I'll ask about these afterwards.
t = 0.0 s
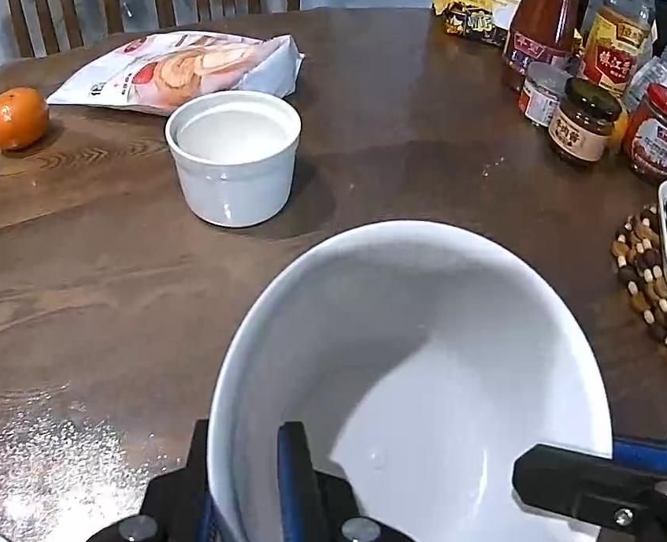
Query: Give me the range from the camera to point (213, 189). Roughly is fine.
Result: 28 cm.
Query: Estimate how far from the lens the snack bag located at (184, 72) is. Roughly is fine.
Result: 36 cm.
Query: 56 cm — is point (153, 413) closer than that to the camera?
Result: Yes.
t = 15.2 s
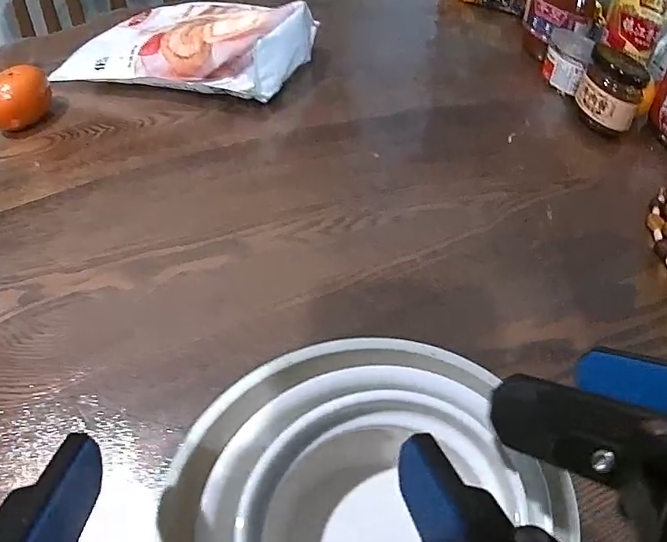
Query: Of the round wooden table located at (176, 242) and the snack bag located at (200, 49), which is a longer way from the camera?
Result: The snack bag.
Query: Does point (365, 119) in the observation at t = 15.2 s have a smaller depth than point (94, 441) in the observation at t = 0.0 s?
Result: No.
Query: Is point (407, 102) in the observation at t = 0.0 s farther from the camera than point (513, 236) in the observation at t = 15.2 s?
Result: Yes.
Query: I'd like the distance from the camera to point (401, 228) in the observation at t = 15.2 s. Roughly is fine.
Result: 29 cm.
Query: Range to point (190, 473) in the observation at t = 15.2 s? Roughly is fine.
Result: 14 cm.
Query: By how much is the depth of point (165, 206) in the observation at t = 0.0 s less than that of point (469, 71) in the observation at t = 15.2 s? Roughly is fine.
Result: 10 cm.
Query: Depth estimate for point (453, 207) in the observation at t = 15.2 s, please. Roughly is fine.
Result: 31 cm.
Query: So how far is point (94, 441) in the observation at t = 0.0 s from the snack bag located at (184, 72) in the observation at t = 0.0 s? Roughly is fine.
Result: 29 cm.
